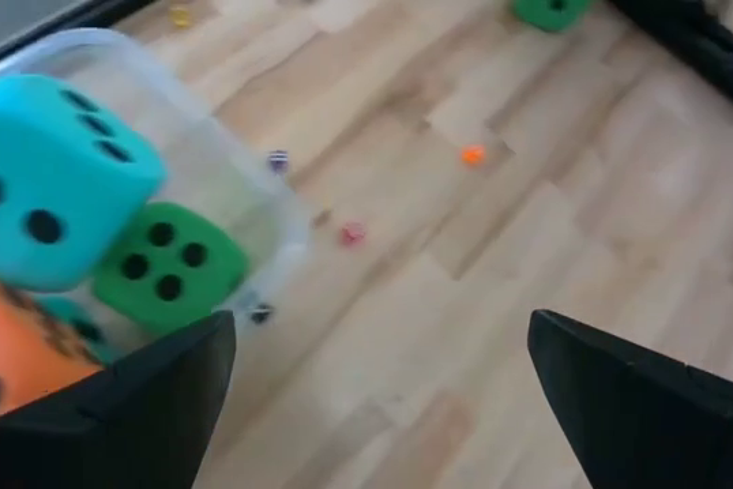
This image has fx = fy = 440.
Q1. If I put my fingers on the left side of the teal die at (37, 175), from the camera's view, are they between the teal die at (37, 175) and the green die at (173, 267)?
[A] yes
[B] no
A1. [B]

Q2. Suppose this photo were printed on window glass so it reads correctly from indoors. Seen from outdoors, is the teal die at (37, 175) to the right or left of the tiny purple die at (277, 155)?
[A] left
[B] right
A2. [B]

Q3. To centre the green die at (173, 267) in the shot, which way should the camera pan, left or right?
[A] right
[B] left
A3. [B]

Q4. Considering only the tiny purple die at (277, 155) and the teal die at (37, 175), is the tiny purple die at (277, 155) in the background or the foreground?
[A] the foreground
[B] the background
A4. [B]

Q5. To place a caption next to the tiny purple die at (277, 155) outside the gap between the tiny purple die at (277, 155) and the gripper, should it sit to the left or right of the tiny purple die at (277, 155)?
[A] right
[B] left
A5. [B]

